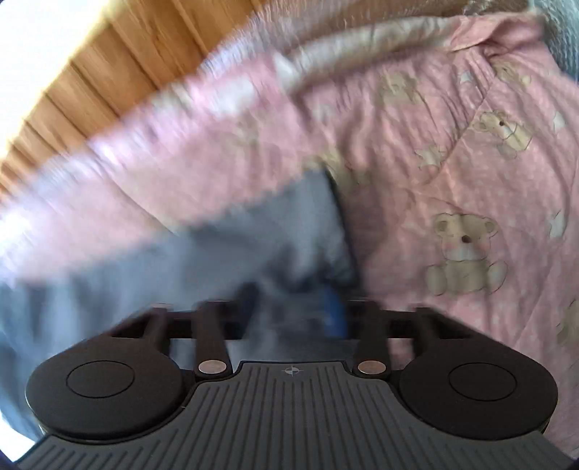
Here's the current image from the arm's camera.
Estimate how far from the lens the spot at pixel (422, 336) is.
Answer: Around 7.1 centimetres
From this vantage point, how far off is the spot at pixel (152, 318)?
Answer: Around 8.1 centimetres
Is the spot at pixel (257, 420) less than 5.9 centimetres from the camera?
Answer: Yep
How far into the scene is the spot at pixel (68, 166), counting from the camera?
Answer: Around 37.9 centimetres
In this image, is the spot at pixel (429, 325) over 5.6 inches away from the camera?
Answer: Nope
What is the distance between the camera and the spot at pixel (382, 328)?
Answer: Around 7.8 centimetres
